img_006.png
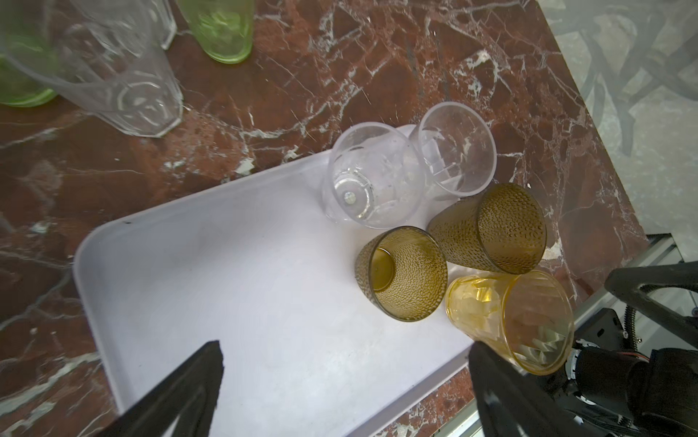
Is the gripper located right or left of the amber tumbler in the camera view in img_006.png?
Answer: left
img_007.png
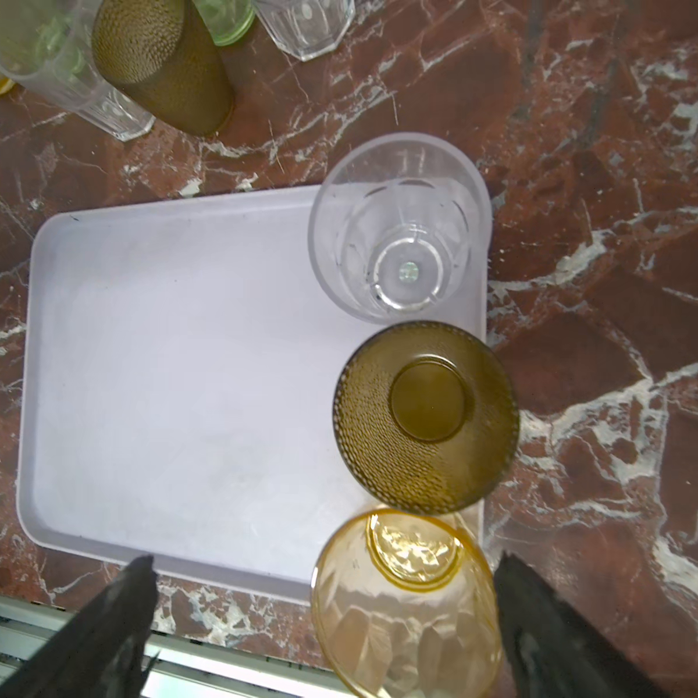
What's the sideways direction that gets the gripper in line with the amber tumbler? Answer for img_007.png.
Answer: left
